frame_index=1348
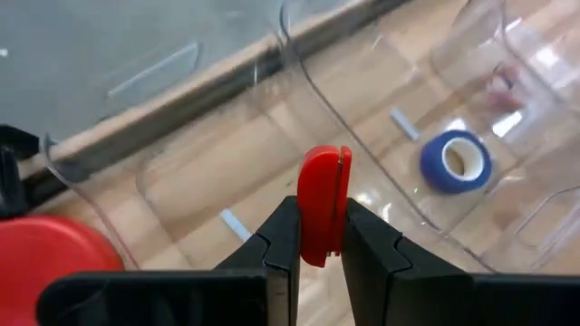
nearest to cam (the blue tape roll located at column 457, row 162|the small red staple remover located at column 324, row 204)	small red staple remover
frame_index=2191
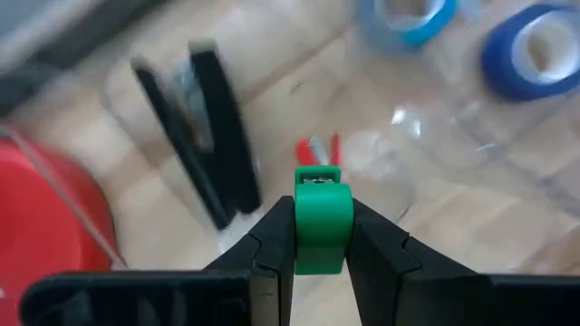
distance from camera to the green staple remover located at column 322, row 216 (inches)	3
